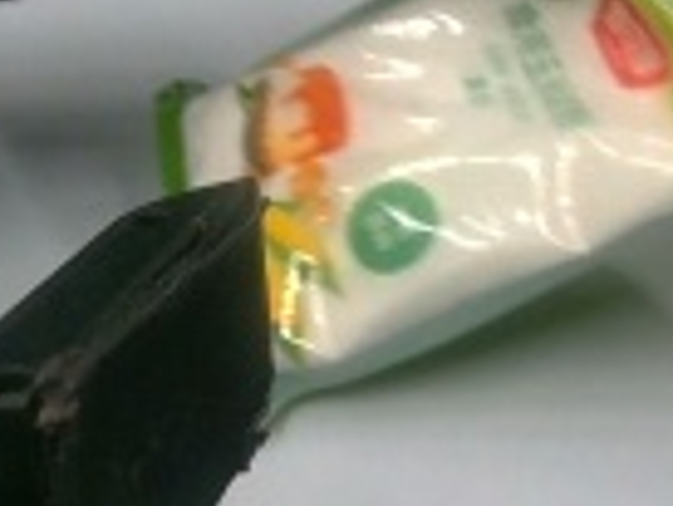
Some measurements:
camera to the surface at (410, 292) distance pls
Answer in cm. 29.7
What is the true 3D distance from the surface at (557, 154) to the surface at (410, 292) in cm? 5.6
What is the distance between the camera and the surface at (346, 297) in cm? 30.4
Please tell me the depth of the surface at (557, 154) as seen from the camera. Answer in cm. 29.3
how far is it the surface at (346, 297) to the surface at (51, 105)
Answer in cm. 22.2
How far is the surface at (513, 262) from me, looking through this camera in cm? 28.8
